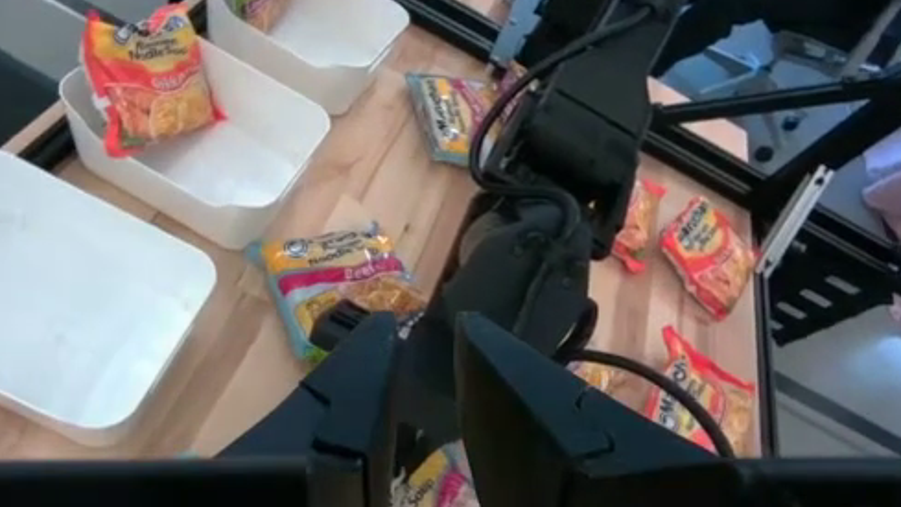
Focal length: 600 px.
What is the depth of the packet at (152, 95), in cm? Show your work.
Real size ≈ 9.5 cm
Edge pixels: (131, 24), (165, 137)
Apparent size = √((165 − 131)² + (137 − 24)²) = 118 px
Distance = focal length × real size ÷ apparent size = 600 × 9.5 ÷ 118 = 48.3 cm
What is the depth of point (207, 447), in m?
0.436
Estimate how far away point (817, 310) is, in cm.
87.1
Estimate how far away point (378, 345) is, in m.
0.089
